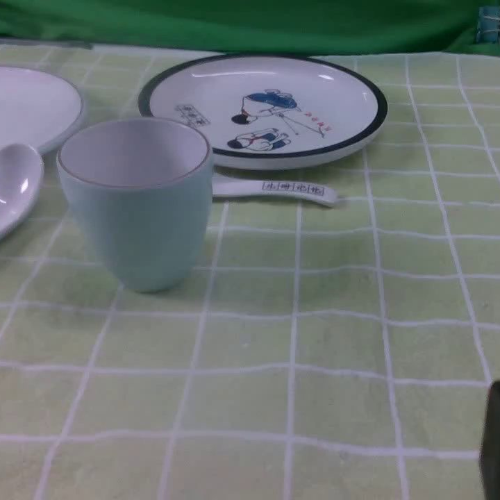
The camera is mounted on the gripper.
For a 31 mm opening, is the cup narrow enough? Answer yes or no.
Answer: no
The cup — depth?
Answer: roughly 284 mm
